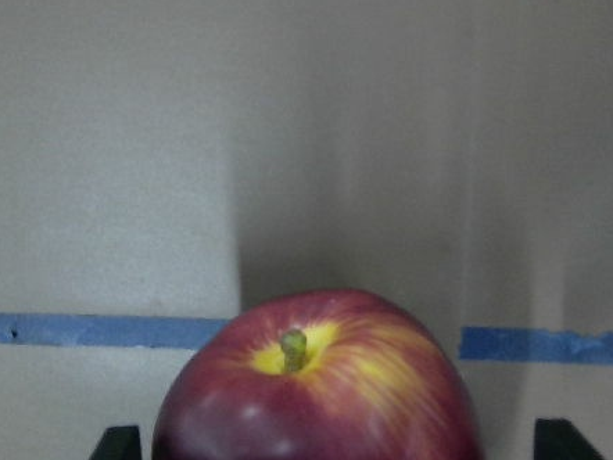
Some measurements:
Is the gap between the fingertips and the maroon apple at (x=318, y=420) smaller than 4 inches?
Yes
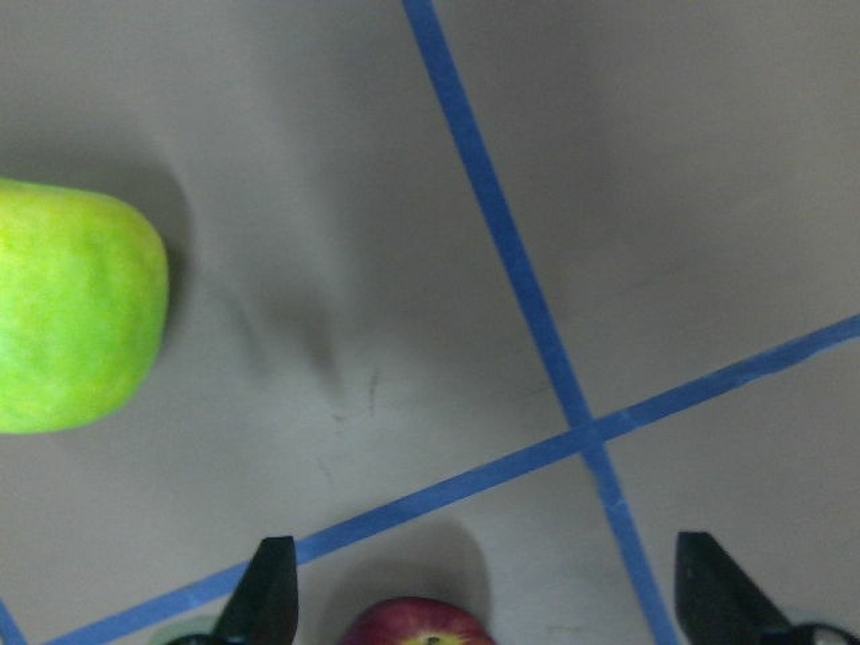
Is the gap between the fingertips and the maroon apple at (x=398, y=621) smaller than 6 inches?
Yes
